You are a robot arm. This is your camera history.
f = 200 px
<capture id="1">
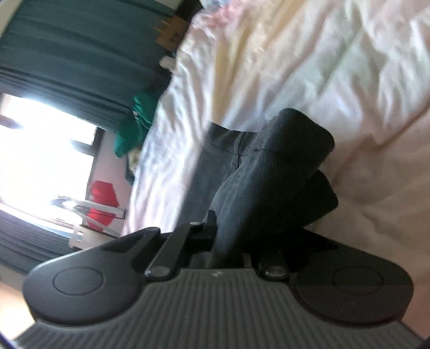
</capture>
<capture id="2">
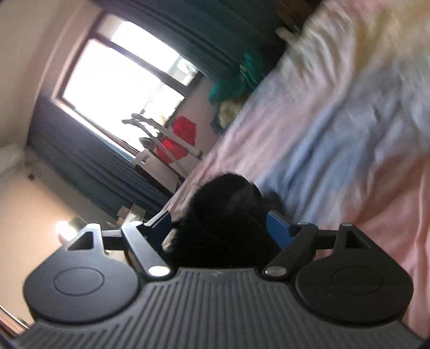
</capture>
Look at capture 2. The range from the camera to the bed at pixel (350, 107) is 26 centimeters.
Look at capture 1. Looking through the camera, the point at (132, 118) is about 142 centimeters away.
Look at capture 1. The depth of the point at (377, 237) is 10 centimeters.
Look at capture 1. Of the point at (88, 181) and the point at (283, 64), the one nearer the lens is the point at (283, 64).
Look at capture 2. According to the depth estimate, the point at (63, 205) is 175 centimeters from the camera.
